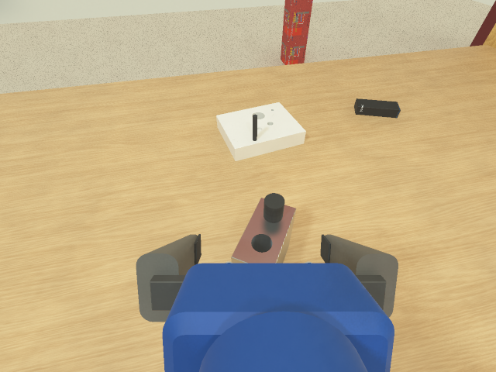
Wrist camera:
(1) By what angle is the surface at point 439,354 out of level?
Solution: 0°.
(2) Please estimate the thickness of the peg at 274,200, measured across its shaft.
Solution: 1.9 centimetres.
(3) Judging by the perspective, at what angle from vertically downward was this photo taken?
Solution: 43°.
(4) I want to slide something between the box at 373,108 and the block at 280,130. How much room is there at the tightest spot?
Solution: 13.6 centimetres.
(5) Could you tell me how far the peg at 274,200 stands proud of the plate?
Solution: 2.1 centimetres.
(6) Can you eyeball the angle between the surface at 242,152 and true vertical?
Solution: 0°.
